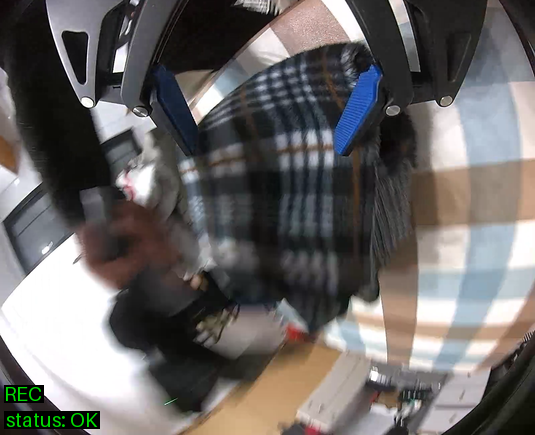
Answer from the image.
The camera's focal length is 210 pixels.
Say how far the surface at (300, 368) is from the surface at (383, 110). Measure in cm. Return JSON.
{"estimate_cm": 219}
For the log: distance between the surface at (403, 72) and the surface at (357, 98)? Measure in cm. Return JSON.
{"estimate_cm": 4}
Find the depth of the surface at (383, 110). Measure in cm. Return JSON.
{"estimate_cm": 7}
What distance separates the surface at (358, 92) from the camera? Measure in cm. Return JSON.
{"estimate_cm": 8}
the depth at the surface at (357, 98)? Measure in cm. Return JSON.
{"estimate_cm": 8}
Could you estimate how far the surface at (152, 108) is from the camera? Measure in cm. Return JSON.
{"estimate_cm": 7}
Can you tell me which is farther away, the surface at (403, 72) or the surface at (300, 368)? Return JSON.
{"estimate": "surface at (300, 368)"}
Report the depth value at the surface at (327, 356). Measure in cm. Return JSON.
{"estimate_cm": 153}
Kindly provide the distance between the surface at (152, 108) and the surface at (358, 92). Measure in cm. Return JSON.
{"estimate_cm": 9}
